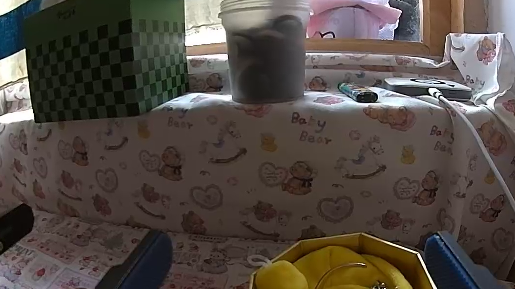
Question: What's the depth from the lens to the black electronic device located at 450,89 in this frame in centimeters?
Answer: 28.2 cm

